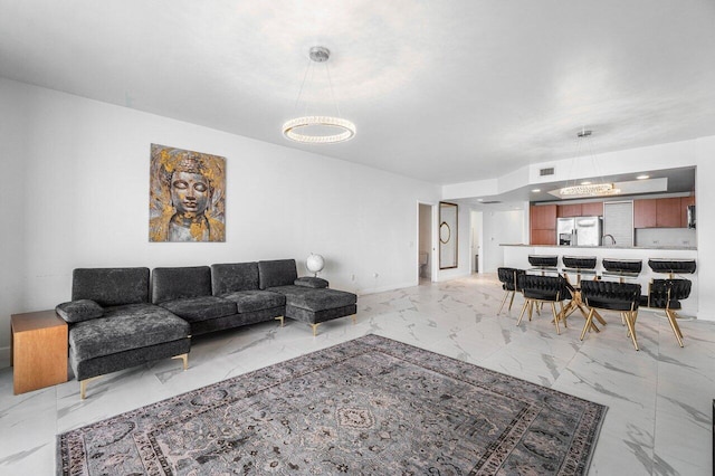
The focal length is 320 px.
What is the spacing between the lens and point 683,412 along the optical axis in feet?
7.89

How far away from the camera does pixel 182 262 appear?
14.8 feet

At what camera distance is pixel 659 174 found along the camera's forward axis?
18.8 ft

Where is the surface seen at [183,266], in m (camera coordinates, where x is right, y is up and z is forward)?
(-2.44, -0.40, 4.47)

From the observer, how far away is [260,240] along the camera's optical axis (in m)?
5.34

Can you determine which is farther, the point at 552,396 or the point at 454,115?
the point at 454,115

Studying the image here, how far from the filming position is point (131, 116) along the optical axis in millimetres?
4031

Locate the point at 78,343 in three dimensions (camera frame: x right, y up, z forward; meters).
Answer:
(-2.26, -0.86, 2.58)

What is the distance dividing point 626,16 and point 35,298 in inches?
235

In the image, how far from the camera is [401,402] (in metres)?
2.53

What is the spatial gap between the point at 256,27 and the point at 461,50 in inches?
66.7

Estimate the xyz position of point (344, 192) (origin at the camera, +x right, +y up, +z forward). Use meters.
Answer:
(-0.27, 0.95, 6.69)

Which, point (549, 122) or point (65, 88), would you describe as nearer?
point (65, 88)

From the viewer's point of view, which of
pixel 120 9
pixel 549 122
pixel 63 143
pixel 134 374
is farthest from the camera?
pixel 549 122

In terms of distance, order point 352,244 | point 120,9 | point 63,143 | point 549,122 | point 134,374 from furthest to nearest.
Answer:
1. point 352,244
2. point 549,122
3. point 63,143
4. point 134,374
5. point 120,9

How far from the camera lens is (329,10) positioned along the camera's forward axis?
2.23 meters

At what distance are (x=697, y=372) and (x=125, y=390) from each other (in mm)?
5322

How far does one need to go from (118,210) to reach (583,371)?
5.52 metres

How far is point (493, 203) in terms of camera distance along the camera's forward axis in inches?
416

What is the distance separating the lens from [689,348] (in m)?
3.79

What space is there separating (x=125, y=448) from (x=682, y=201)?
10625 mm

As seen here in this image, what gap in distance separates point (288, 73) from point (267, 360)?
2.94 m
